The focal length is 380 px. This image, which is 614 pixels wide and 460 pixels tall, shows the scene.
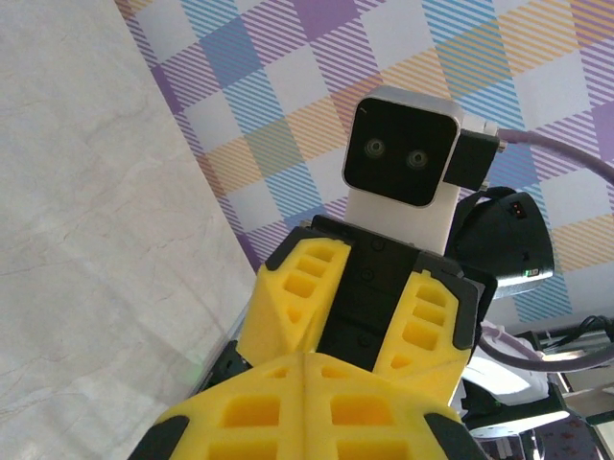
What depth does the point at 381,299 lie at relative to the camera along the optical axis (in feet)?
0.56

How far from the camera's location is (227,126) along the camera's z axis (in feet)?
2.28

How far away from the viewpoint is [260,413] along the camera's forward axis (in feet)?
0.23

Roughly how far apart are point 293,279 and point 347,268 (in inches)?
1.87

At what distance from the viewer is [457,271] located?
154mm

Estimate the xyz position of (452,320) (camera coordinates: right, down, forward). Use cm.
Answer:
(5.1, 3.0, 12.7)

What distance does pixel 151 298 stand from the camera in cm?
47.7

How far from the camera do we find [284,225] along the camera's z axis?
74.6cm

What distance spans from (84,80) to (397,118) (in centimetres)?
48.5

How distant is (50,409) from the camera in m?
0.33

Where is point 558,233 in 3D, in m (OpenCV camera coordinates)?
(0.438, 0.004, 0.635)

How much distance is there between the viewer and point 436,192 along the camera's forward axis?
6.29 inches

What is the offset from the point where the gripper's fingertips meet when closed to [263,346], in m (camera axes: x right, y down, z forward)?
(-0.013, 0.001, 0.024)

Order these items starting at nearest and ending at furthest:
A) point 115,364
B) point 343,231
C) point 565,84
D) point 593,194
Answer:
point 343,231 < point 115,364 < point 565,84 < point 593,194

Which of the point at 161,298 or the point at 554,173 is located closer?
the point at 161,298

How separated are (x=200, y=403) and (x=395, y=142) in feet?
0.41

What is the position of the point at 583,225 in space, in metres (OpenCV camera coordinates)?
(0.471, -0.009, 0.622)

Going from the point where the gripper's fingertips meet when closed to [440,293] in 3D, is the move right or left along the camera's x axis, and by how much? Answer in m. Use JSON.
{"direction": "right", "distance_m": 0.051}

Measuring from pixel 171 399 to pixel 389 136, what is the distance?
432mm

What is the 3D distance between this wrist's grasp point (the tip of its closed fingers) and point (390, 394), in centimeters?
2.9

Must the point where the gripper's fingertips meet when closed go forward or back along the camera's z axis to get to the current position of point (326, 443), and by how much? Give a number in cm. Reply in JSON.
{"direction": "back", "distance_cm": 3.7}

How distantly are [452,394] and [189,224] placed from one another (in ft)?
1.75

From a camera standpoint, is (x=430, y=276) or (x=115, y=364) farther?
(x=115, y=364)

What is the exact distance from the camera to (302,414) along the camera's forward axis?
0.207ft

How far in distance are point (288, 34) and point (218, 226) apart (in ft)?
1.12

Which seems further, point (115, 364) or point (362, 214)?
point (115, 364)

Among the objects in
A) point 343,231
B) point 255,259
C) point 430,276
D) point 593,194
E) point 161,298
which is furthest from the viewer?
point 255,259
